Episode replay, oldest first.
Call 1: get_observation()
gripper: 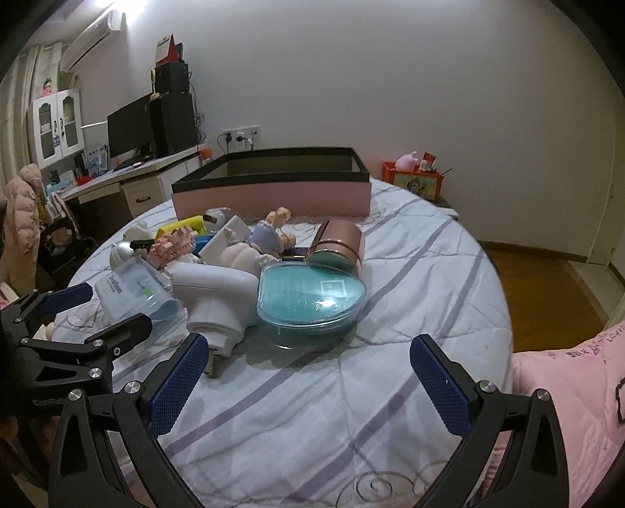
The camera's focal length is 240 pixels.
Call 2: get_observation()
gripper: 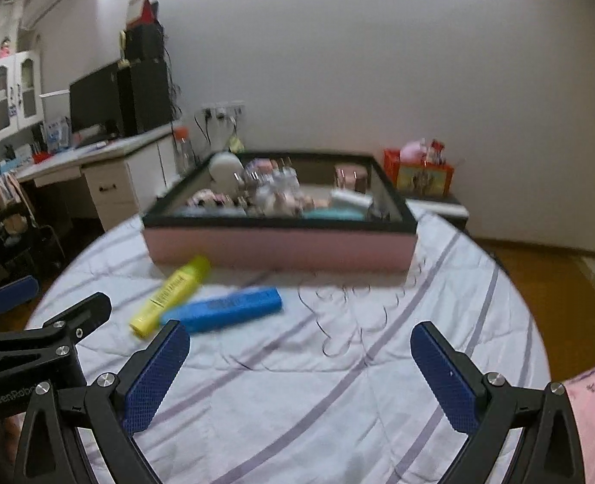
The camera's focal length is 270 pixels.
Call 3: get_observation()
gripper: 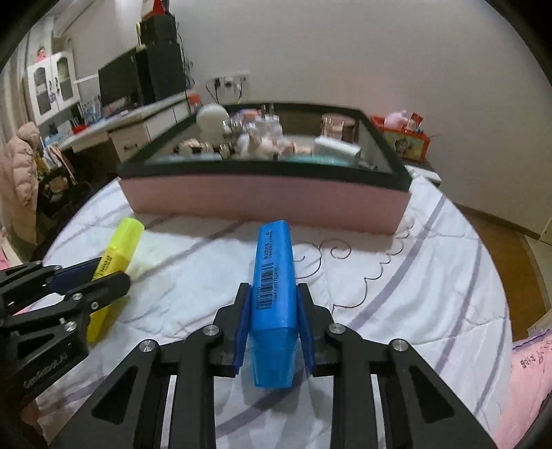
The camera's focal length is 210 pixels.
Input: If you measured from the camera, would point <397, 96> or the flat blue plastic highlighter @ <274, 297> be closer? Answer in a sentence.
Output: Between point <397, 96> and the flat blue plastic highlighter @ <274, 297>, the one closer to the camera is the flat blue plastic highlighter @ <274, 297>.
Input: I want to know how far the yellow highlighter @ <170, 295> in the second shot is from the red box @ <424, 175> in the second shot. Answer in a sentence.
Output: Going straight from the yellow highlighter @ <170, 295> in the second shot to the red box @ <424, 175> in the second shot covers 120.4 cm.
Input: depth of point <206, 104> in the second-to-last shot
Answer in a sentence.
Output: Measured from the camera, point <206, 104> in the second-to-last shot is 122.5 cm away.
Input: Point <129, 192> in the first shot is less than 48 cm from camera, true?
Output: No
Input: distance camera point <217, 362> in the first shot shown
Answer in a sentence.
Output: The depth of point <217, 362> in the first shot shown is 13.6 cm.
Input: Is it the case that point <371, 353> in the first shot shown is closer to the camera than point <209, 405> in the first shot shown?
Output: No
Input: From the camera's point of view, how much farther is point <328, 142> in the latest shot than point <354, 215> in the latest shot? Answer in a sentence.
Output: The camera's distance to point <328, 142> in the latest shot is greater than its distance to point <354, 215> in the latest shot by 4.3 cm.
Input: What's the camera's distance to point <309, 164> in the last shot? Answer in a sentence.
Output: Relative to the camera, point <309, 164> in the last shot sits at a depth of 14.0 cm.
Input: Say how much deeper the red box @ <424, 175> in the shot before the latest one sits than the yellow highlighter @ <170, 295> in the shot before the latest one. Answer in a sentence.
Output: The additional distance from the camera to the red box @ <424, 175> in the shot before the latest one, beyond the yellow highlighter @ <170, 295> in the shot before the latest one, is 90.6 cm.
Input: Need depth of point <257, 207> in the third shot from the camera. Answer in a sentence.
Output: The camera's distance to point <257, 207> in the third shot comes out to 17.5 cm.
